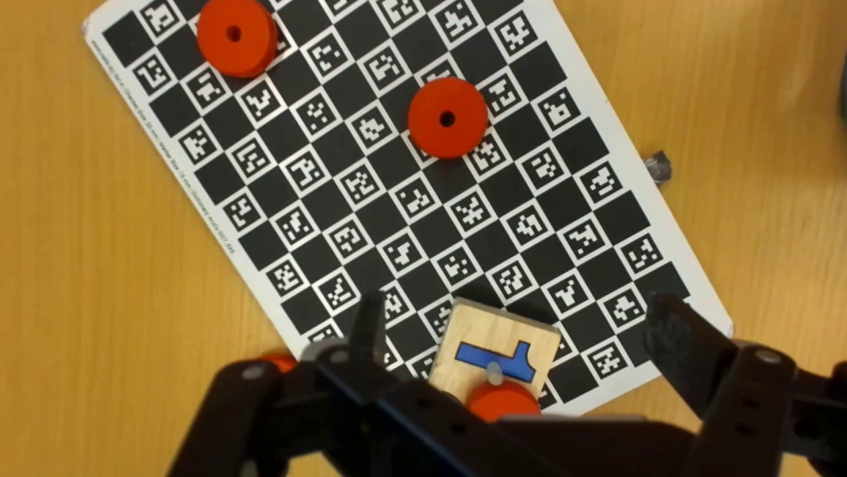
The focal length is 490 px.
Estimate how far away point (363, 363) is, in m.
0.112
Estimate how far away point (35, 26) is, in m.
0.246
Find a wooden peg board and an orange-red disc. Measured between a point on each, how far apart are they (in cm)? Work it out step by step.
Wooden peg board: at (486, 328), depth ≈ 23.2 cm
Orange-red disc: at (448, 113), depth ≈ 22.4 cm
Offset across the image ≈ 10.2 cm
Depth offset = 23.2 - 22.4 = 0.8 cm
Distance = √(offset across the image² + depth offset²) = √(10.2² + 0.8²) = 10.2 cm
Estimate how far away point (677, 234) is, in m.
0.231
